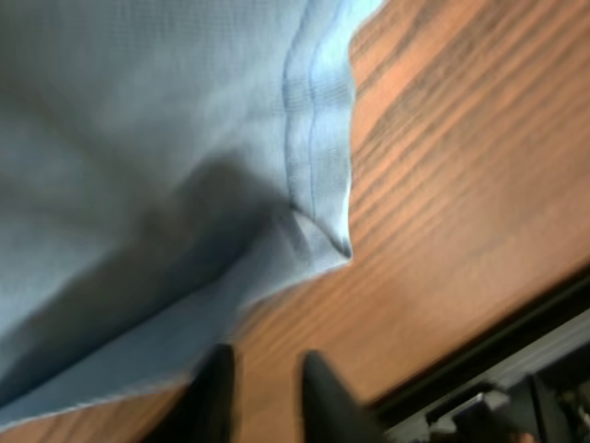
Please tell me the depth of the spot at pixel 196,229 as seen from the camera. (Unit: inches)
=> ~4.1 in
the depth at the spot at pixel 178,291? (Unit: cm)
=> ~12.0 cm
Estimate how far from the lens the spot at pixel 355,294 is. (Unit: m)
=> ~0.158 m
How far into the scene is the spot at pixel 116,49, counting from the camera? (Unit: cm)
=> ~6.9 cm
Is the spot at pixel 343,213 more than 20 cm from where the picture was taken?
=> nope
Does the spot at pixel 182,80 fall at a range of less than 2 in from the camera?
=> nope
